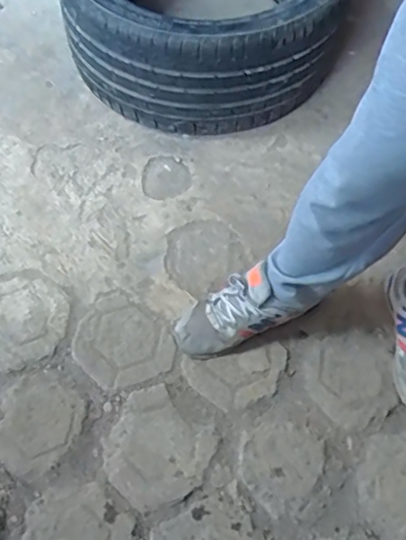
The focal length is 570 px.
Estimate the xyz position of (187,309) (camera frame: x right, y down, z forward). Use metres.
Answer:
(-0.029, 0.070, 1.011)

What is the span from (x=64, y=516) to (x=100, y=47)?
890mm

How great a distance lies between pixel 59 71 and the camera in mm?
1361

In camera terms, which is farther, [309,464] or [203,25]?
[203,25]

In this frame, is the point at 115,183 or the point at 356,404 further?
the point at 115,183

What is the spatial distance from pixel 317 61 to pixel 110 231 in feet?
1.845

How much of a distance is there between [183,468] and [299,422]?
208mm

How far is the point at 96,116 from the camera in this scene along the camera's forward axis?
1293 millimetres

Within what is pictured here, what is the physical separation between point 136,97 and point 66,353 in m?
0.560

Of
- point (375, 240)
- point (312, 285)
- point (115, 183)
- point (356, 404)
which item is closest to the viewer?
point (375, 240)

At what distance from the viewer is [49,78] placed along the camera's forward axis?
4.410 feet

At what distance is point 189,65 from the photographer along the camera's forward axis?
3.581ft

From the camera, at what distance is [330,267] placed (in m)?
0.842

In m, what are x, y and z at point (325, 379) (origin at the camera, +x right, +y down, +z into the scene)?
(0.210, 0.191, 0.998)

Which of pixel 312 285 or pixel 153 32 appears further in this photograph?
pixel 153 32

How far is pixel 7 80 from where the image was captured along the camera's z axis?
1384mm

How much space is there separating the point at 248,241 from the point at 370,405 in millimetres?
373

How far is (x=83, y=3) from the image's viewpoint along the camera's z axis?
1.099 m

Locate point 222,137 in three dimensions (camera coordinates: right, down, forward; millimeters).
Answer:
(41, -295, 1272)

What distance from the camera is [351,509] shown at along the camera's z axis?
904mm

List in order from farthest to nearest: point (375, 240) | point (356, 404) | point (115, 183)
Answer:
point (115, 183), point (356, 404), point (375, 240)

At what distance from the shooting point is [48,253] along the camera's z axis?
110.5cm

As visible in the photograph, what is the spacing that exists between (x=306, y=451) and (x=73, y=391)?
405mm
